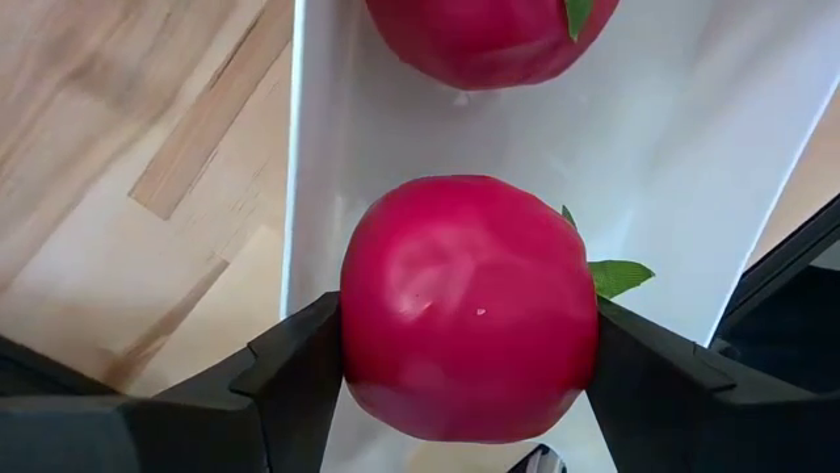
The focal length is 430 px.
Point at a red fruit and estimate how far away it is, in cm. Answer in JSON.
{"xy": [466, 326], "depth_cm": 8.0}
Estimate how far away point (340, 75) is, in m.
0.149
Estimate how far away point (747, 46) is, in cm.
16.3
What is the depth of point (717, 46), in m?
0.164
